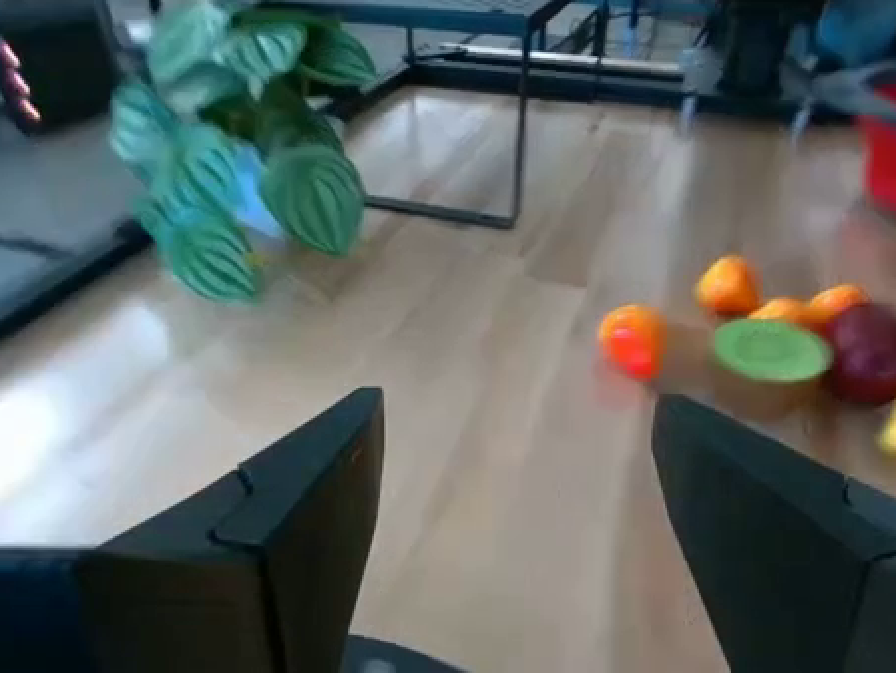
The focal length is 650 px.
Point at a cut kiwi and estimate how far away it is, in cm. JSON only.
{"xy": [767, 351], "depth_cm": 28.6}
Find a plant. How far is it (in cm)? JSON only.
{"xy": [214, 124], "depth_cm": 37.8}
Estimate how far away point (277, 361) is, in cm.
33.1
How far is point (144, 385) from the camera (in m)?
0.31
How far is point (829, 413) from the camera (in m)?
0.30
